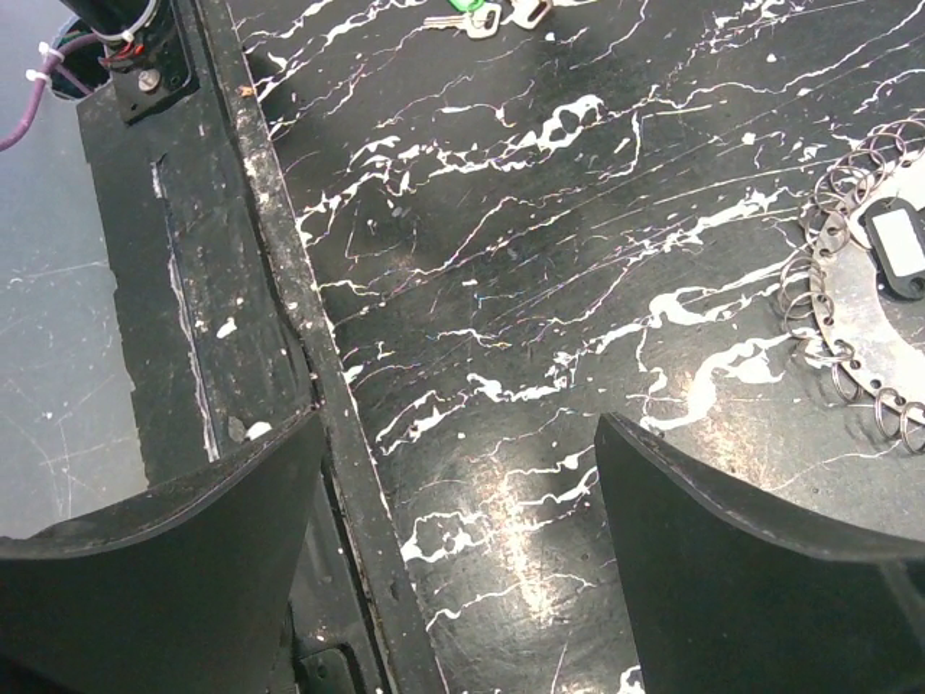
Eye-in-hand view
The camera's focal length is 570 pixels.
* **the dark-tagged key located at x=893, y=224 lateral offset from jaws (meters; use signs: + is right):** +0.200
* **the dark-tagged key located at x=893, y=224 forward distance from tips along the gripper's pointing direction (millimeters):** 131
